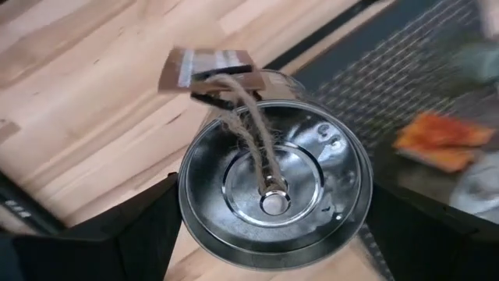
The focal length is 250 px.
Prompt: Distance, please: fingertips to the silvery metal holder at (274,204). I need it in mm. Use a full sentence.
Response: The distance separating the silvery metal holder at (274,204) from the fingertips is 19 millimetres.

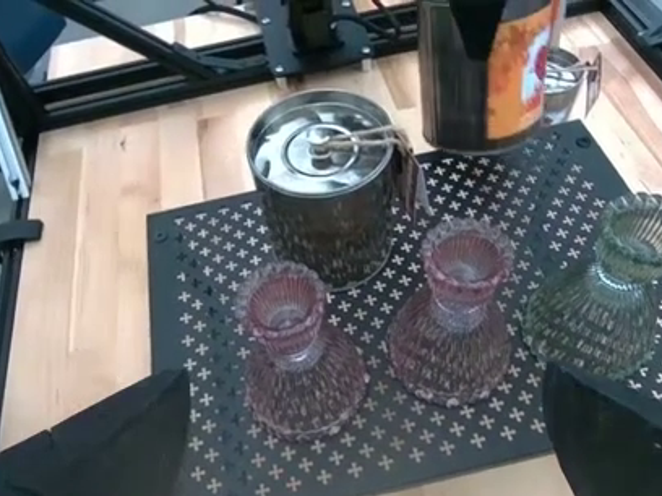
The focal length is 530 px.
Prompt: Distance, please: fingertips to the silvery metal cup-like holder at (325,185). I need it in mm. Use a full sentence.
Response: The distance separating the silvery metal cup-like holder at (325,185) from the fingertips is 163 millimetres.

